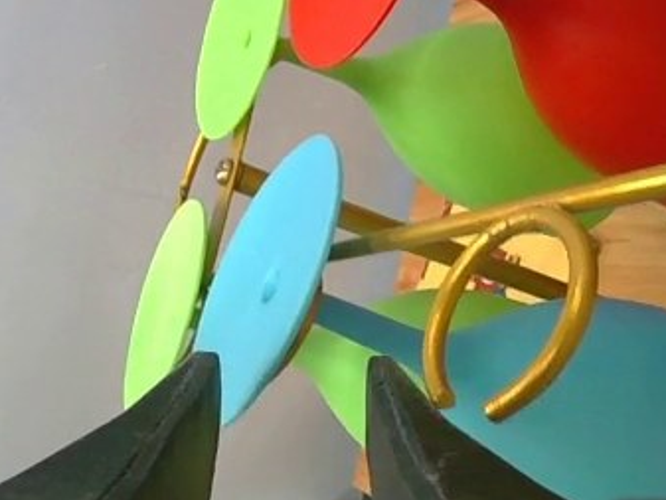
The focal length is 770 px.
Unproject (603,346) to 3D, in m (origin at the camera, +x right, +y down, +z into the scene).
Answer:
(0.070, 0.025, 0.198)

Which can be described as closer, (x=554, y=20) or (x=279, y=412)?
(x=554, y=20)

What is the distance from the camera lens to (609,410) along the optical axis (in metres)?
0.190

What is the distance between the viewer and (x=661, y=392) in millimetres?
193

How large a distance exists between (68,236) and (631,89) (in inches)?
21.58

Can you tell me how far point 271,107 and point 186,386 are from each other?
0.649 metres

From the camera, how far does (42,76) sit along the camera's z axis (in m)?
0.658

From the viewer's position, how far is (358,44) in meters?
0.188

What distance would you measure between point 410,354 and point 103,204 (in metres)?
0.545

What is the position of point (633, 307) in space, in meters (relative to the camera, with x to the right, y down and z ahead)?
(0.085, 0.016, 0.219)

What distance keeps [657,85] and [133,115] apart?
552mm

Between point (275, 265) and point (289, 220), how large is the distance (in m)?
0.011

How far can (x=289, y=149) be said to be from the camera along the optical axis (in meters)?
0.758

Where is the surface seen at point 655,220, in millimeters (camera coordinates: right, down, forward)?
(214, -20, 513)

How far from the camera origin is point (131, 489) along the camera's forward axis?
0.082 m

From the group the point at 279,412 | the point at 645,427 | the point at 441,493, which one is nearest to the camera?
the point at 441,493

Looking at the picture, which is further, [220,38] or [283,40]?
[220,38]

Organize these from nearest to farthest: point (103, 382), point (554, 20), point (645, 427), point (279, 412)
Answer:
point (645, 427) < point (554, 20) < point (103, 382) < point (279, 412)

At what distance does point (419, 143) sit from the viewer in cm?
29.2

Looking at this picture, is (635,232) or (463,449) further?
(635,232)

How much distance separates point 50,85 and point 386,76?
46.2 cm

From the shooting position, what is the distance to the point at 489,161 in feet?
0.957

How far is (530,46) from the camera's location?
8.86 inches
